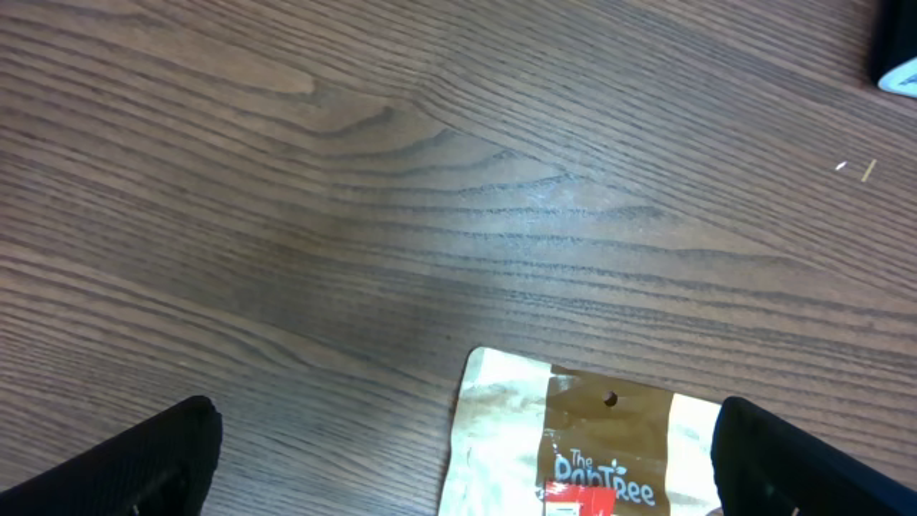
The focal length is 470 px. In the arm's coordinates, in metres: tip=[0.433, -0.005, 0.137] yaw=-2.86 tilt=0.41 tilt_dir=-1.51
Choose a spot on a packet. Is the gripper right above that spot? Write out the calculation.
Packet: at (539, 430)
Spot straight below the gripper: (432, 308)
Gap right in the image: about 0.057 m
Gap up in the image: about -0.065 m
Image right, in the arm's axes = (cos(yaw), sin(yaw)) = (cos(-2.86), sin(-2.86)) = (-0.961, -0.278)
Image up, in the arm's axes = (-sin(yaw), cos(yaw)) = (0.278, -0.961)
Move = gap right * image right + gap up * image up = 0.057 * (-0.961, -0.278) + (-0.065) * (0.278, -0.961) = (-0.073, 0.047) m
New position = tip + move = (0.433, -0.005) + (-0.073, 0.047) = (0.360, 0.042) m
Length of the move = sqrt((-0.073)^2 + 0.047^2) = 0.087 m
Lined up (within 0.02 m)? 0.087 >= 0.02, so no
